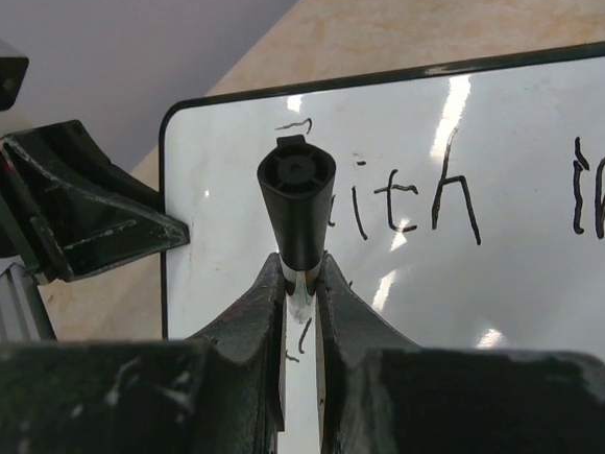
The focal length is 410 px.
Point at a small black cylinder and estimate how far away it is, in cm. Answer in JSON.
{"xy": [296, 174], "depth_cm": 7.7}
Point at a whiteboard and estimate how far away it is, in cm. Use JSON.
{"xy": [537, 265], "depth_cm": 16.8}
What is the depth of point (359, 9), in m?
0.581
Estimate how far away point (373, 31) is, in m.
0.540
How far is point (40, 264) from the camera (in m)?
0.265
